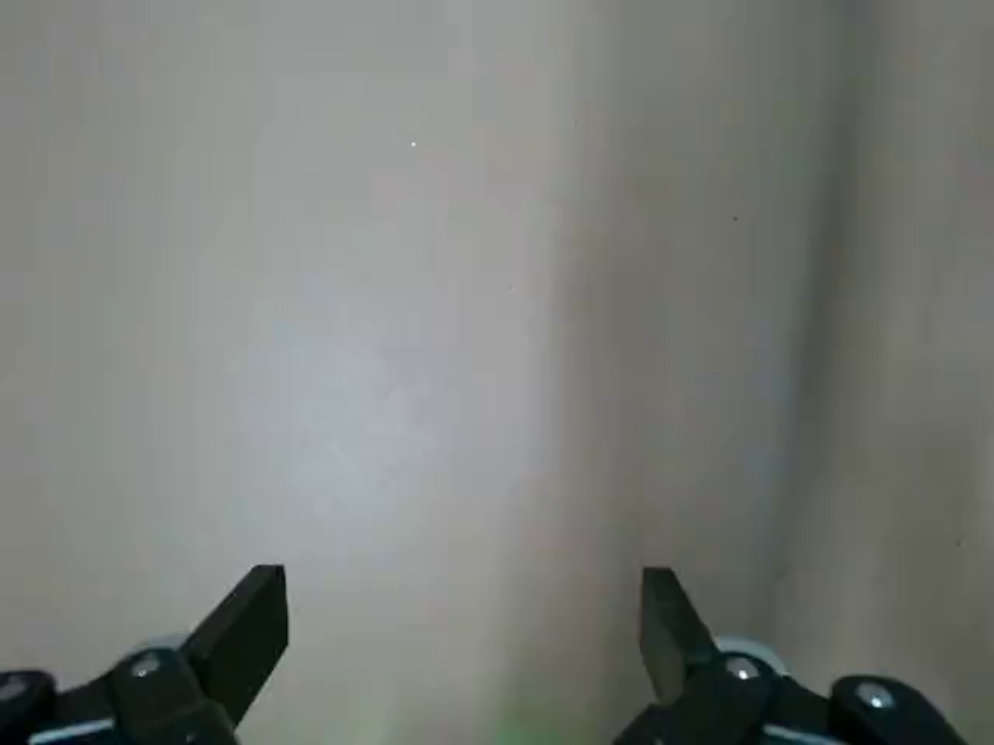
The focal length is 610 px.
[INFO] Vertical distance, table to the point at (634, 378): 0 millimetres
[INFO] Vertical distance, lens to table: 624 millimetres
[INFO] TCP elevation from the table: 478 millimetres
